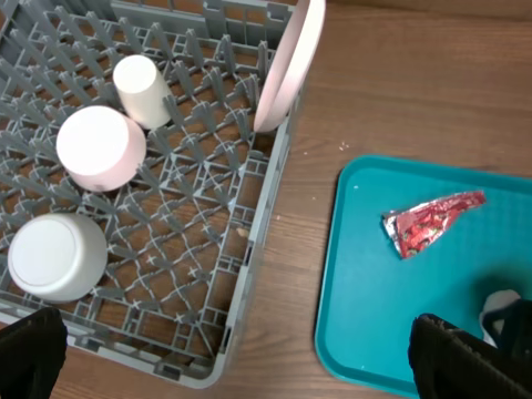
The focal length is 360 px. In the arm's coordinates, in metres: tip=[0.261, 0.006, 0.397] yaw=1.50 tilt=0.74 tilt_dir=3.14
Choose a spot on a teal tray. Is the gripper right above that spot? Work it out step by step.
Teal tray: at (382, 288)
Going straight down, the gripper lands at: (255, 308)
Gap right in the image ≈ 0.170 m
Gap up in the image ≈ 0.027 m
Image right, in the arm's axes = (cos(yaw), sin(yaw)) = (cos(1.50), sin(1.50)) = (0.071, 0.997)
Image up, in the arm's axes = (-sin(yaw), cos(yaw)) = (-0.997, 0.071)
Move = gap right · image right + gap up · image up = 0.170 · (0.071, 0.997) + 0.027 · (-0.997, 0.071) = (-0.015, 0.171) m
Goal = tip + move = (0.261, 0.006) + (-0.015, 0.171) = (0.246, 0.177) m
Length of the move = √((-0.015)² + 0.171²) = 0.172 m
Lined up (within 0.02 m)? 0.172 ≥ 0.02, so no
